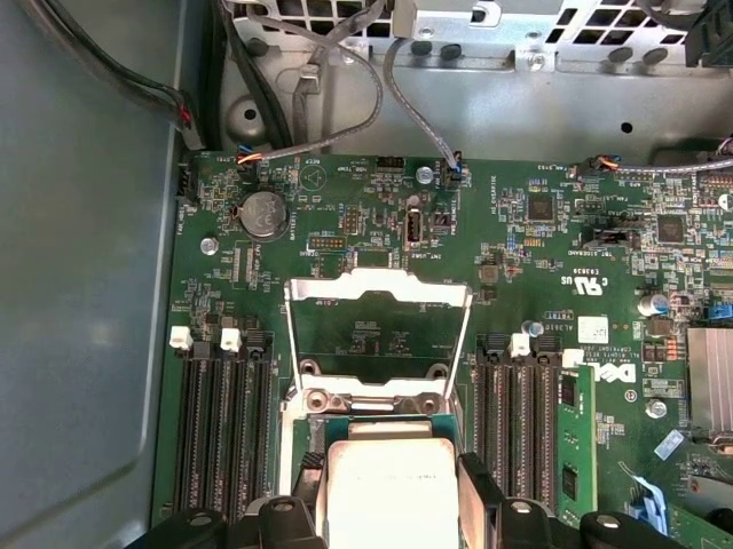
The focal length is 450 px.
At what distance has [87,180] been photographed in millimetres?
143

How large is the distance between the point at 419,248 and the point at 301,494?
11.2cm

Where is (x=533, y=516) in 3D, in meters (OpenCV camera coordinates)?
(0.037, 0.053, 0.100)

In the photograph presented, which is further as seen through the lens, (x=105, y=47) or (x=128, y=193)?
(x=128, y=193)

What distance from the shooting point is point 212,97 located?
223 mm

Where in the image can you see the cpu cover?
[378,289]

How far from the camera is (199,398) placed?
189 mm

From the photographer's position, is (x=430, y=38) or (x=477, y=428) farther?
(x=477, y=428)

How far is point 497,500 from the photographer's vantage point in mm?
114

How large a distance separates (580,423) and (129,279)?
0.579ft

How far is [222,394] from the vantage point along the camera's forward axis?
0.189m

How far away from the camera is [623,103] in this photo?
221 millimetres

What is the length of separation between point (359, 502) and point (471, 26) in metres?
0.147

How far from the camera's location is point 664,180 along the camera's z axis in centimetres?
20.2

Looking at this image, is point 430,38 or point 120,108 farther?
point 120,108

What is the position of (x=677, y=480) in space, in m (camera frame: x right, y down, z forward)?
(0.129, 0.084, 0.187)

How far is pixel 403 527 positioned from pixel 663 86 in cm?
23.5

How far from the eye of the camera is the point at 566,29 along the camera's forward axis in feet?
0.674
